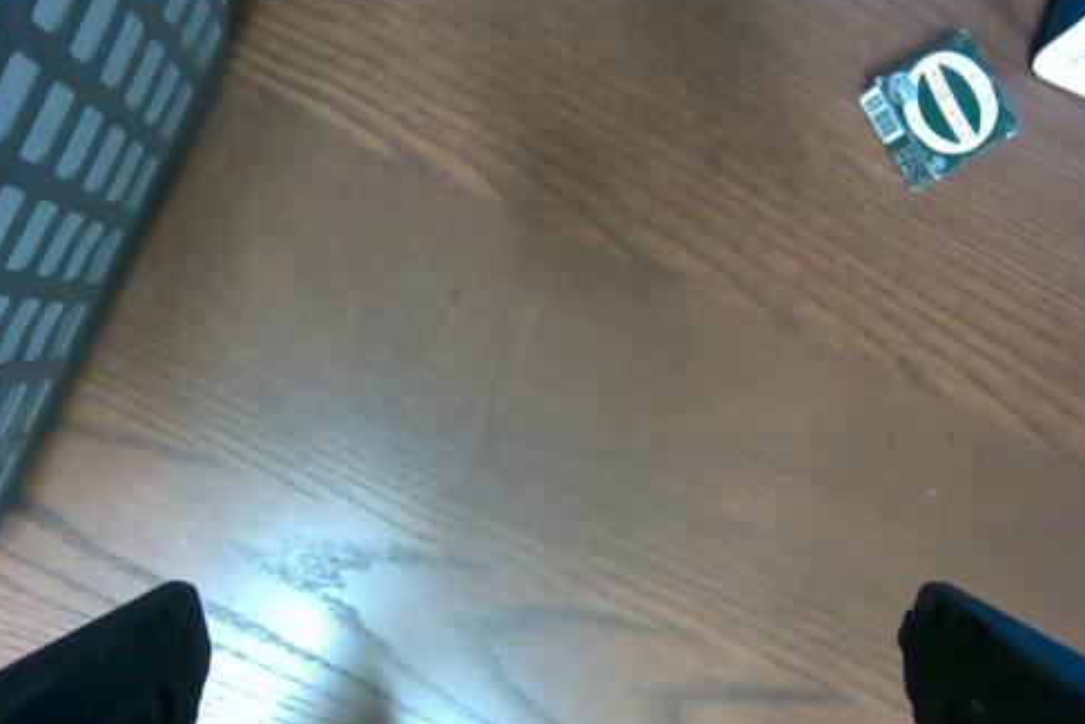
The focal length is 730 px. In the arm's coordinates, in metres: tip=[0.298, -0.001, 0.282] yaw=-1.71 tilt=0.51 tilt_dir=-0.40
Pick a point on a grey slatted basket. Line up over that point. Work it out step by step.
Grey slatted basket: at (25, 79)
Where the gripper would land: (465, 453)
Gap right in the picture ≈ -0.139 m
Gap up in the picture ≈ 0.124 m
Picture right, in the arm's axes = (cos(yaw), sin(yaw)) = (cos(-1.71), sin(-1.71)) = (-0.139, -0.990)
Picture up, in the arm's axes = (-sin(yaw), cos(yaw)) = (0.990, -0.139)
Move = gap right * picture right + gap up * picture up = -0.139 * (-0.139, -0.990) + 0.124 * (0.990, -0.139) = (0.142, 0.120) m
Target = tip + move = (0.298, -0.001) + (0.142, 0.120) = (0.440, 0.119) m
Length of the move = sqrt(0.142^2 + 0.120^2) = 0.186 m
Lined up before moving (within 0.02 m)? 0.186 >= 0.02, so no
